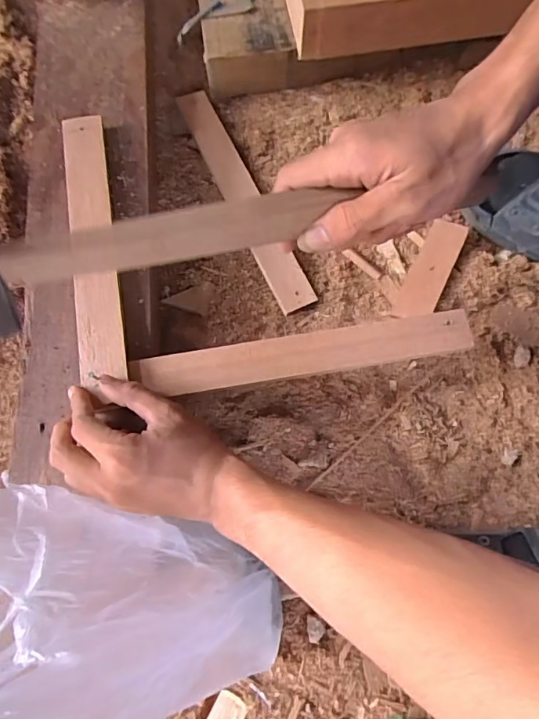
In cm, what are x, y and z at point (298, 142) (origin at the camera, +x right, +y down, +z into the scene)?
(3.3, -24.9, 56.0)

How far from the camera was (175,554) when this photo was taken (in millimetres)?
348

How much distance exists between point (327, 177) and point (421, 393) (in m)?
0.264

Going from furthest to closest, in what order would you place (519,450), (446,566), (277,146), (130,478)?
(277,146) → (519,450) → (130,478) → (446,566)

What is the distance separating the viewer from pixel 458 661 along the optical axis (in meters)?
0.182

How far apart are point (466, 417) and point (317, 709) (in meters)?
0.281

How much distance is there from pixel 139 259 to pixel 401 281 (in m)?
0.311

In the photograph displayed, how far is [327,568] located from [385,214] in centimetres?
19.5

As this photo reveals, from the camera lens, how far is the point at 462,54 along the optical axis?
577 millimetres

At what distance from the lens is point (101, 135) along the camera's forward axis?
1.587ft

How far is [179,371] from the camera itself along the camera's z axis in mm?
408

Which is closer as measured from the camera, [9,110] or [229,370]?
[229,370]

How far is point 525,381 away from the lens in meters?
0.474

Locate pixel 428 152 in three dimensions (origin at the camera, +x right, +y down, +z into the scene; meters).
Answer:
(0.087, -0.114, 0.269)

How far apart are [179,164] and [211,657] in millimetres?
479

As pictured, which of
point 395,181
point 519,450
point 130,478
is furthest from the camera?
point 519,450

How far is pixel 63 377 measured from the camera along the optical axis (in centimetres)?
41.7

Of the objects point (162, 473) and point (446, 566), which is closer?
point (446, 566)

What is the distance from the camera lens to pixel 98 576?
302 mm

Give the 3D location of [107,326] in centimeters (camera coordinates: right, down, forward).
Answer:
(-13.6, -2.8, 41.1)

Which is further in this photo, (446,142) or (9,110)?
(9,110)

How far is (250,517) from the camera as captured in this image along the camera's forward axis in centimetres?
30.1

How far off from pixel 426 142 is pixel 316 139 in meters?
0.321
